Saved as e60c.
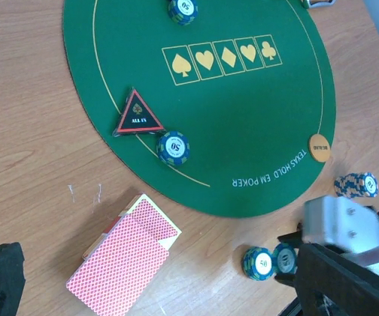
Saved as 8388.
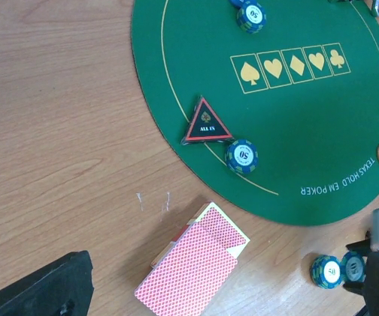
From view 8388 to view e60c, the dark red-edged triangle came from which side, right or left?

Right.

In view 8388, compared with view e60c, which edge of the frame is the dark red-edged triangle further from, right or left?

Left.

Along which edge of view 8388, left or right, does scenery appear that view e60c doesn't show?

Left.

